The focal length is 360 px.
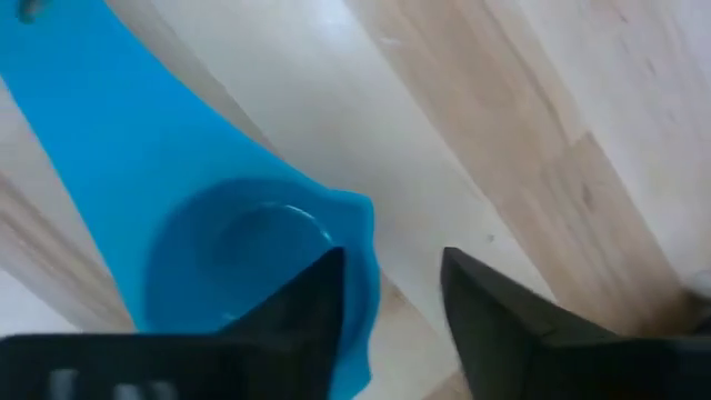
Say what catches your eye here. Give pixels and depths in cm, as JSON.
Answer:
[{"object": "cup", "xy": [239, 267], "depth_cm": 10.7}]

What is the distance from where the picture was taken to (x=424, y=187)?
0.413 ft

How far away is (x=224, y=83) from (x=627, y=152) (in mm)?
147

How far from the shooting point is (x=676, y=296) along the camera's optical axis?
156 mm

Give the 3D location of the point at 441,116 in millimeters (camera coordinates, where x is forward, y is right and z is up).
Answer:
(121, 28, 29)

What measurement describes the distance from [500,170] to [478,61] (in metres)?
0.038

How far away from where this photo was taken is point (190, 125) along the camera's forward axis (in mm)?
99

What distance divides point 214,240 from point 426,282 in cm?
7.6

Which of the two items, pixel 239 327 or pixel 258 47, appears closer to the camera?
pixel 239 327

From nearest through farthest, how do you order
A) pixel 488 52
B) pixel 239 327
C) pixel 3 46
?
pixel 239 327, pixel 3 46, pixel 488 52

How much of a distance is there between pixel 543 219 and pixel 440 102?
61 millimetres

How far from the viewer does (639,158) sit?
13.8cm

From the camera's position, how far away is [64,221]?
109mm

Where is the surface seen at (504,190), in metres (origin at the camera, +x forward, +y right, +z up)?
(0.131, 0.053, 0.005)

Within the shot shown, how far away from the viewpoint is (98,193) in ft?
0.324

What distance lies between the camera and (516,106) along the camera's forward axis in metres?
0.125

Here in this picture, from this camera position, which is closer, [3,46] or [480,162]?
[3,46]

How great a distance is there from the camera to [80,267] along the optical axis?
113 mm
